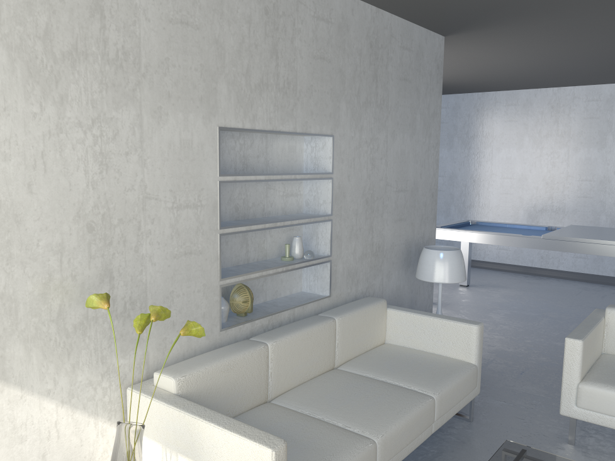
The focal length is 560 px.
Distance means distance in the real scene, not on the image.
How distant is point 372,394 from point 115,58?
1.91m

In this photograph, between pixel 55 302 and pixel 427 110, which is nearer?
pixel 55 302

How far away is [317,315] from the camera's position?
3172 millimetres

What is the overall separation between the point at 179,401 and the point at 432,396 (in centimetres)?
131

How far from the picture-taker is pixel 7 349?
6.28ft

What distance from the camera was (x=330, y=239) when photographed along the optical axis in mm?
3403

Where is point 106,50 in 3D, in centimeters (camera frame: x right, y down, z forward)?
(-76, -68, 211)

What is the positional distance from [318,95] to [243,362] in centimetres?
156

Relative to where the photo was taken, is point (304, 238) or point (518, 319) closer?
point (304, 238)

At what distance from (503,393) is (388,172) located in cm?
167

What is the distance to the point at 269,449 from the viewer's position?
181 centimetres

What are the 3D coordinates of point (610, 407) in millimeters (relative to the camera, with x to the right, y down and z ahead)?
(1561, 915, 2879)

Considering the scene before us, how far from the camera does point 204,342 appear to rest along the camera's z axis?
2.65m

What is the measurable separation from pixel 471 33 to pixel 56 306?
3.60 metres

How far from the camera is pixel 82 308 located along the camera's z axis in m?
2.12

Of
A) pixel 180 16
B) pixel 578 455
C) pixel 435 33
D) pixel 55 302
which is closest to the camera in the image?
pixel 55 302

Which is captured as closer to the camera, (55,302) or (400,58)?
(55,302)

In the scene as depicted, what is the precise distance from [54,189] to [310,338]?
58.2 inches

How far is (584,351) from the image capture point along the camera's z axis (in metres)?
3.00

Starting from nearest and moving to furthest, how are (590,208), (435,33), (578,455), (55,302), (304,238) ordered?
(55,302), (578,455), (304,238), (435,33), (590,208)

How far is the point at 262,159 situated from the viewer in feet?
10.4

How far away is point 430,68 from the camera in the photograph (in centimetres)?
426

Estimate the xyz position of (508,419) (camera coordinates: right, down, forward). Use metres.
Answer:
(1.20, 1.13, 3.33)
